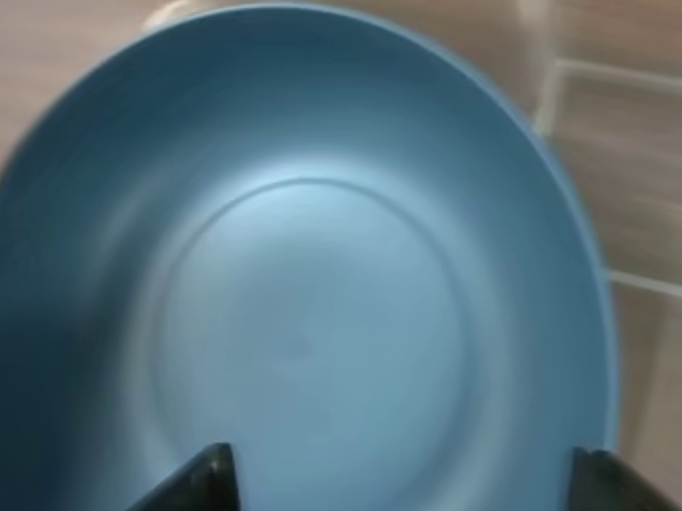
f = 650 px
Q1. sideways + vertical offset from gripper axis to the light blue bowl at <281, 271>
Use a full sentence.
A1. The alignment correction needed for the light blue bowl at <281, 271> in the gripper's frame is 50 millimetres left and 34 millimetres down.

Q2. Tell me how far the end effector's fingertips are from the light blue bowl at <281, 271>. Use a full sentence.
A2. The light blue bowl at <281, 271> sits 144 millimetres from the gripper's fingertips.

